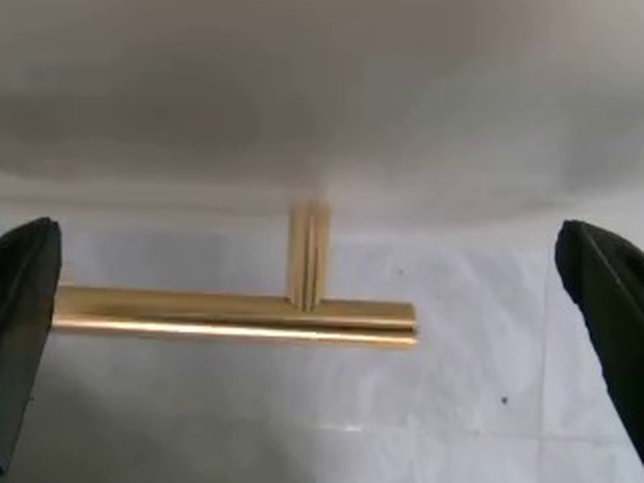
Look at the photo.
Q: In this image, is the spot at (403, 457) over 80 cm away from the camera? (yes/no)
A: No
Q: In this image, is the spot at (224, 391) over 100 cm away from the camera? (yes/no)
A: No
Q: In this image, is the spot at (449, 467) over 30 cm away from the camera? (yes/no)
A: Yes
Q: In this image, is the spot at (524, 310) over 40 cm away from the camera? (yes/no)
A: Yes
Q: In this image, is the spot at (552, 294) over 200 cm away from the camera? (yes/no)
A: No
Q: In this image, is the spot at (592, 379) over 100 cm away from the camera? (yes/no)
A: No
